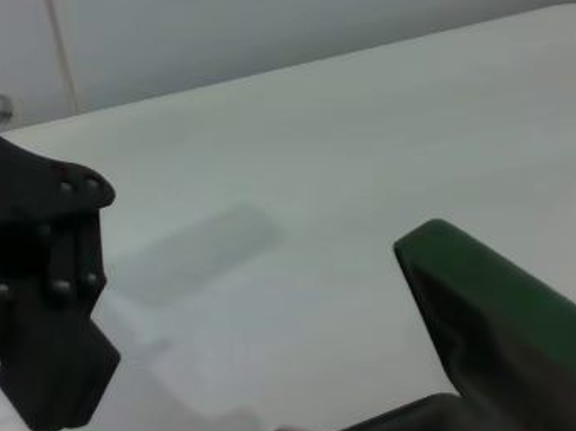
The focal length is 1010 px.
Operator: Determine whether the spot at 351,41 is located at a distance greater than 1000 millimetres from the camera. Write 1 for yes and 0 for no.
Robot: 0
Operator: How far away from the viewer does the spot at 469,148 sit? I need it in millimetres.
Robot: 568
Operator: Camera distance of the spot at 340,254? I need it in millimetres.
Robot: 479
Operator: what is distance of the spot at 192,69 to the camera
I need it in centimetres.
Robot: 70.7
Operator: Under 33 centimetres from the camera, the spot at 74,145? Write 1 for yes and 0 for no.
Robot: 0
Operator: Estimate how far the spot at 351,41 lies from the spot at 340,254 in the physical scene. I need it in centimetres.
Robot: 30.5
